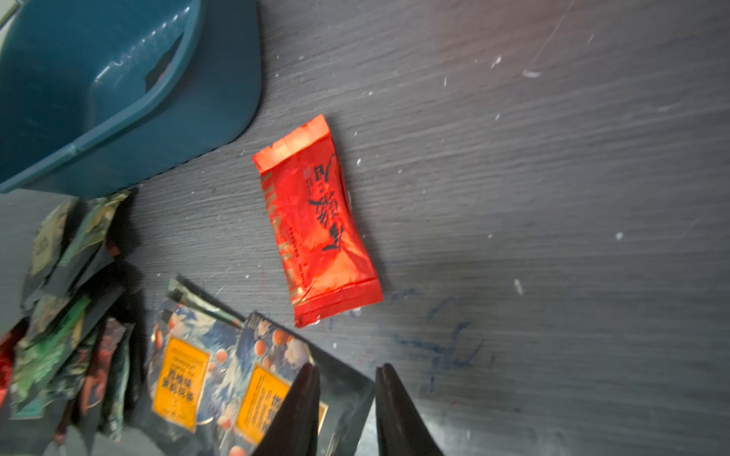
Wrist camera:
1. Need to know if the spot at (67,389) is further from the camera than the spot at (318,242).
(a) Yes
(b) No
(a)
2. Determine whether the spot at (548,398) or the spot at (188,130) is closer to the camera.
(a) the spot at (548,398)
(b) the spot at (188,130)
(a)
3. is the spot at (631,431) behind the spot at (363,130) depth-wise
(a) Yes
(b) No
(b)
4. i need the depth for the spot at (594,237)
(a) 7.6 centimeters
(b) 10.8 centimeters
(b)
